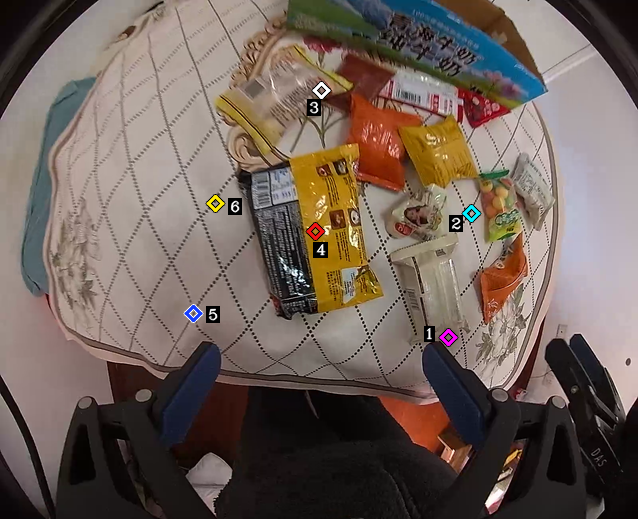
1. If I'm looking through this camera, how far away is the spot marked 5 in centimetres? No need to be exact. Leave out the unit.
24
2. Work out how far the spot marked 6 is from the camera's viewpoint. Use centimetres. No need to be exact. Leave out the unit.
22
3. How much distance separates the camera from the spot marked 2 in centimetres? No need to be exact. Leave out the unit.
25
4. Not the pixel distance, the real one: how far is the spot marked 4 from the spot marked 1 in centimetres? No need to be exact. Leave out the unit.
20
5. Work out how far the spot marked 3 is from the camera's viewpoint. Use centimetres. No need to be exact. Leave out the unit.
21
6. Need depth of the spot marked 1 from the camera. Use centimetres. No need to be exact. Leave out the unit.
26
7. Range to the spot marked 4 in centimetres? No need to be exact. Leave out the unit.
22
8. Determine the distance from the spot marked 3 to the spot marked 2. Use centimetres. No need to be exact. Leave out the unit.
22
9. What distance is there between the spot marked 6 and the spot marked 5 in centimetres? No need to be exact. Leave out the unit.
12
